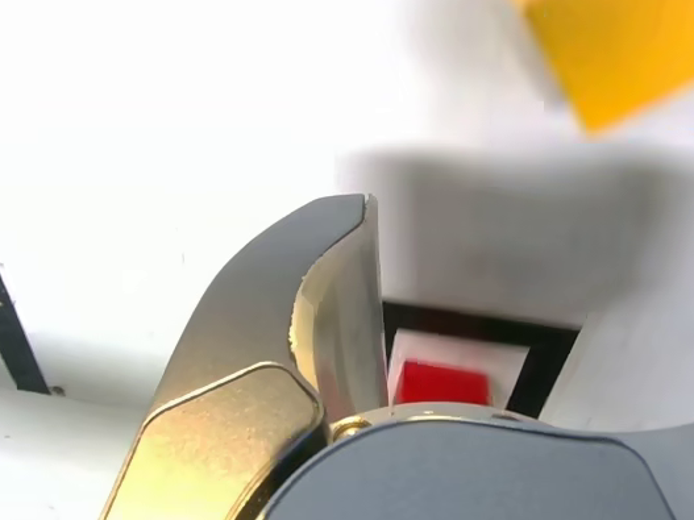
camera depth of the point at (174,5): 165 mm
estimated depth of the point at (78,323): 263 mm
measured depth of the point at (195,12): 165 mm
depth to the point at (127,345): 268 mm
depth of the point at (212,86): 179 mm
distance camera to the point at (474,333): 230 mm
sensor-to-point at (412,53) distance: 162 mm
